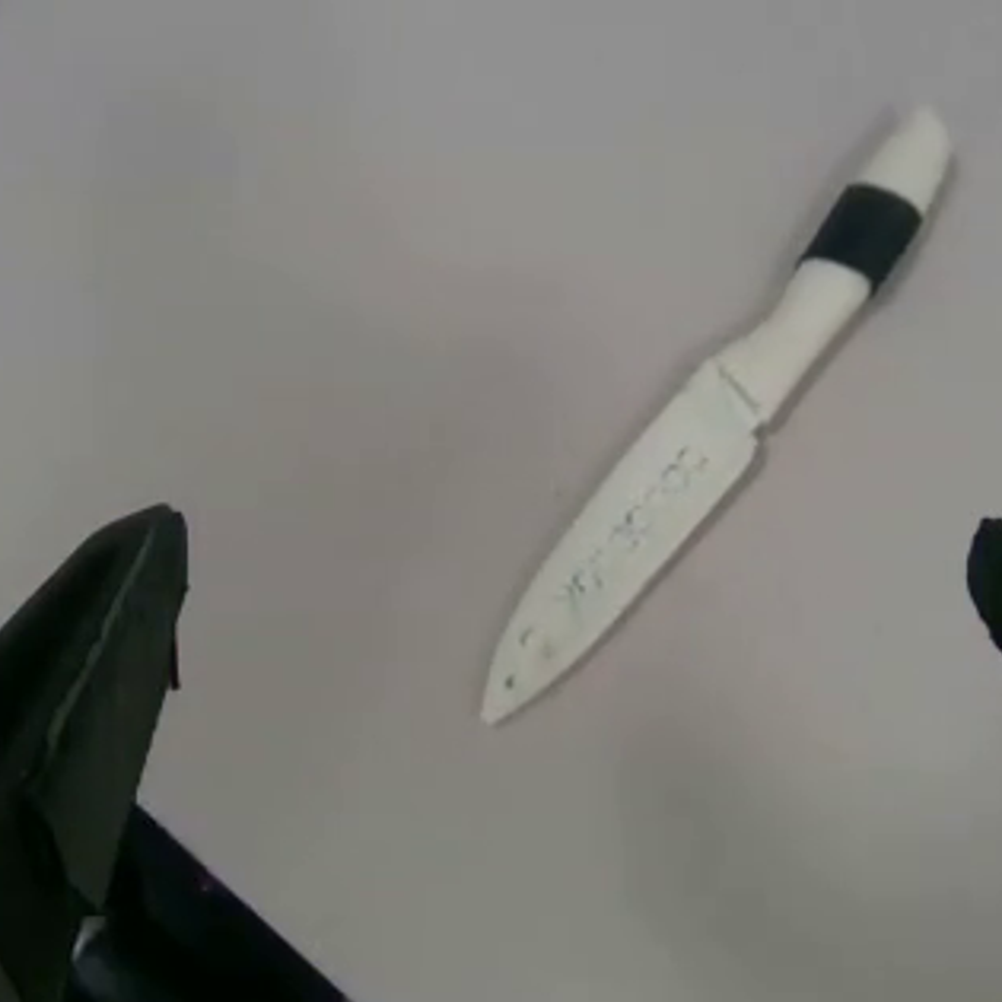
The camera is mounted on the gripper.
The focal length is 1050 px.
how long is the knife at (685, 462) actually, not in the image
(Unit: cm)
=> ~22.5 centimetres
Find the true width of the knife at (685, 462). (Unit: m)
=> ~0.029 metres
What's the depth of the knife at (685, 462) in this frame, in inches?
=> ~12.1 inches
